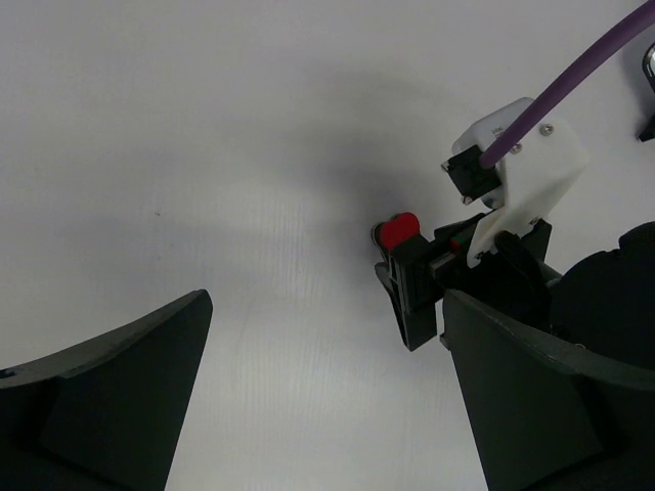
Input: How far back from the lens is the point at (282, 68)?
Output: Around 12.5 inches.
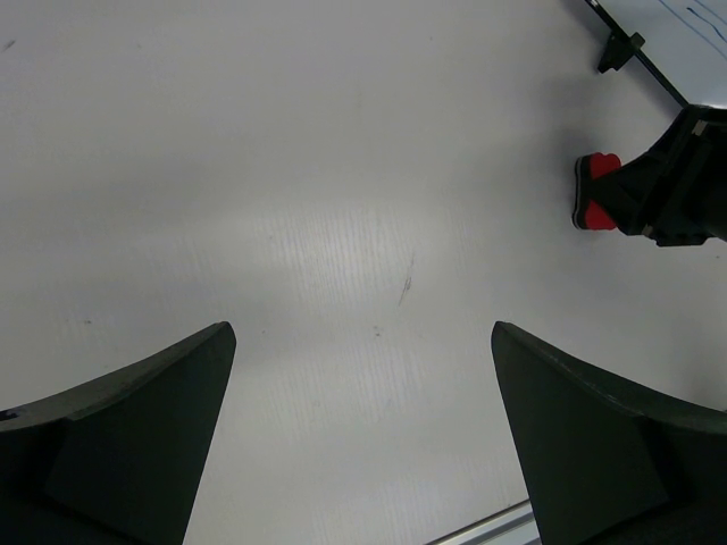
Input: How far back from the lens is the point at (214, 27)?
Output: Around 12.5 inches.
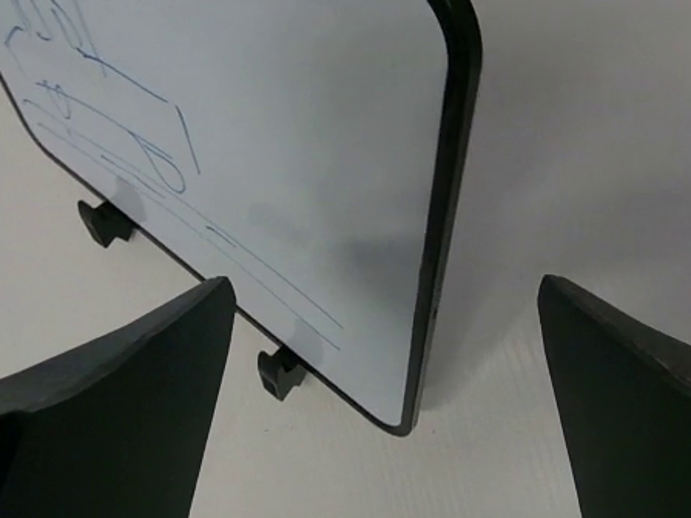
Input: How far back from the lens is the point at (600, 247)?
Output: Around 9.3 inches.
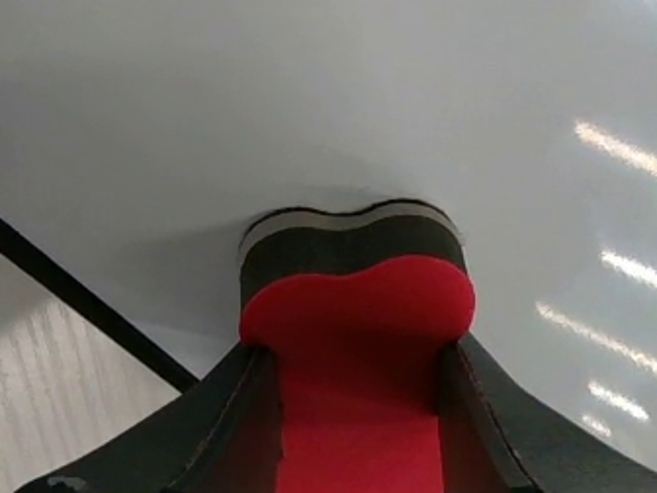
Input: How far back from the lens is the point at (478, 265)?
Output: Around 6.2 inches.
